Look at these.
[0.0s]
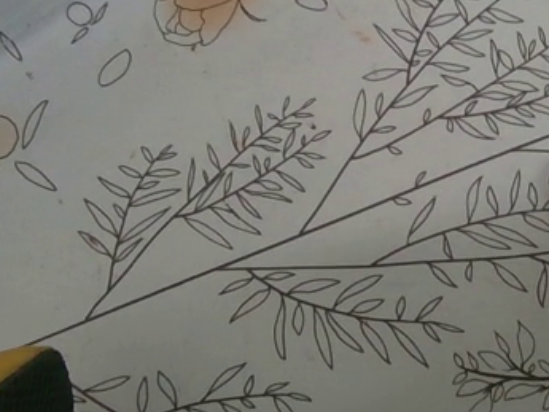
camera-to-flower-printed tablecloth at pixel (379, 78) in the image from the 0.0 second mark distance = 115 millimeters
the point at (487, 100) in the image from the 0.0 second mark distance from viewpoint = 112 millimeters
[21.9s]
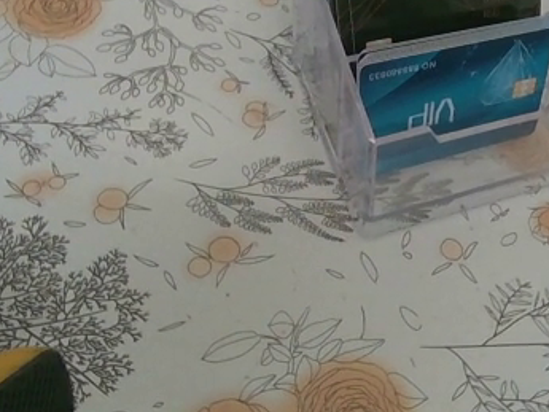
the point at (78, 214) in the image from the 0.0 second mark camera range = 120 millimeters
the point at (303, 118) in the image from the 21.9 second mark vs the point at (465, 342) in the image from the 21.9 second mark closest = The point at (465, 342) in the image from the 21.9 second mark
